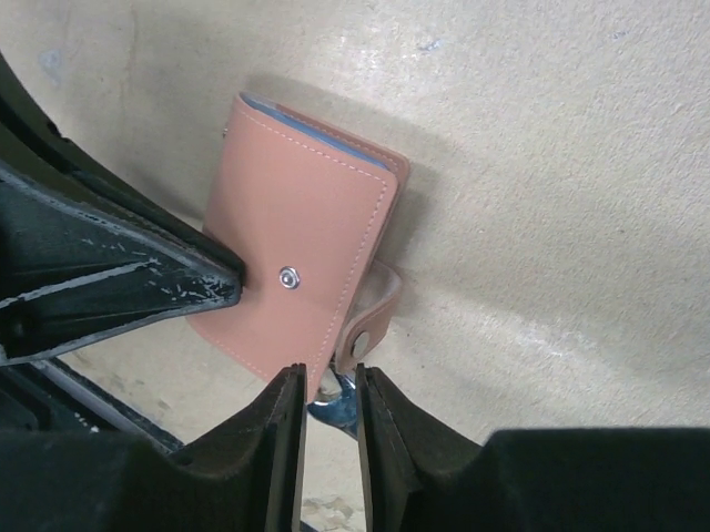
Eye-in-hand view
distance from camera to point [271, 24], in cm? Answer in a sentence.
In this image, the depth of point [271, 24] is roughly 18.2cm.
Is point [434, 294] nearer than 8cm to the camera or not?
no
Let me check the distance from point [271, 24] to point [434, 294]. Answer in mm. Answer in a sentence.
Point [271, 24] and point [434, 294] sit about 120mm from each other.
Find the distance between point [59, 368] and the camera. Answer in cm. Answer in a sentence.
The depth of point [59, 368] is 30.5cm.
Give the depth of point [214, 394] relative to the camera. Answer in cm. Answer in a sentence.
The z-distance from the camera to point [214, 394] is 25.4cm.
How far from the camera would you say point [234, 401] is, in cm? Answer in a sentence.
The range from the camera to point [234, 401] is 25.0cm.
